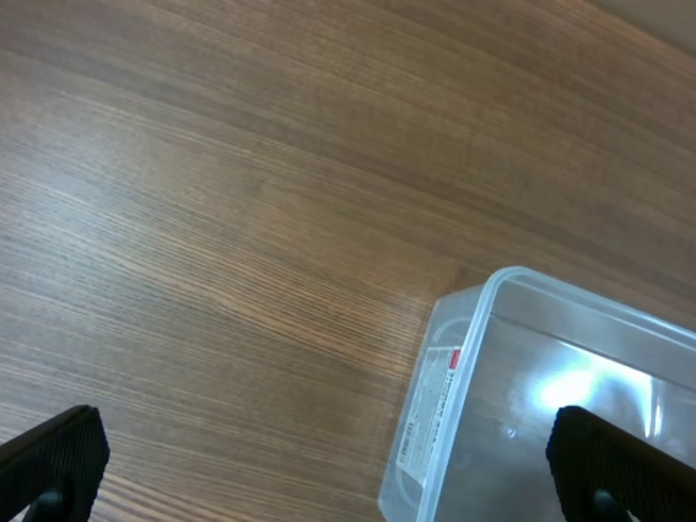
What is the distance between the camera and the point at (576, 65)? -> Estimated at 42.5 centimetres.
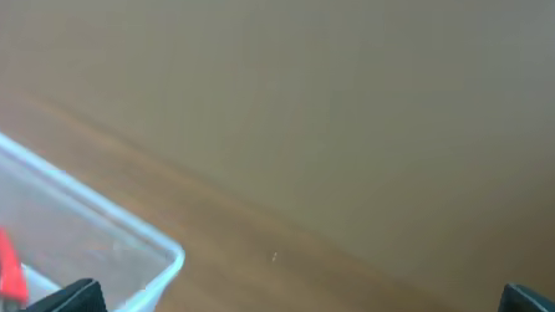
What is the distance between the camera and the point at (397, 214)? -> Estimated at 62.2 centimetres.
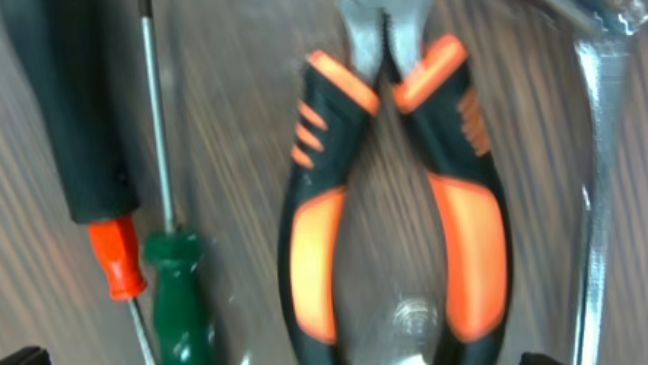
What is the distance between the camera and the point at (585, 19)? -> Estimated at 10.8 centimetres.
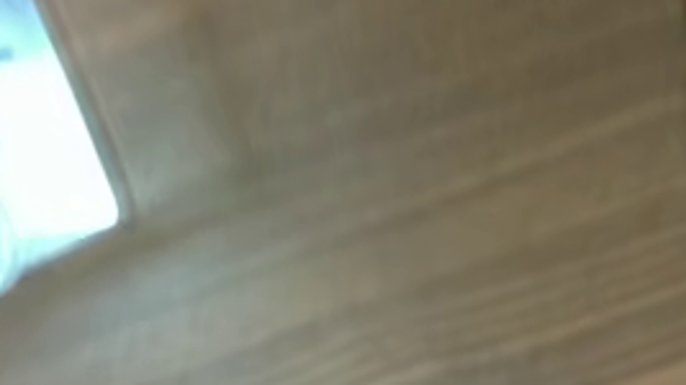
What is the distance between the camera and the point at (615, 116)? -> Estimated at 34.8 centimetres.
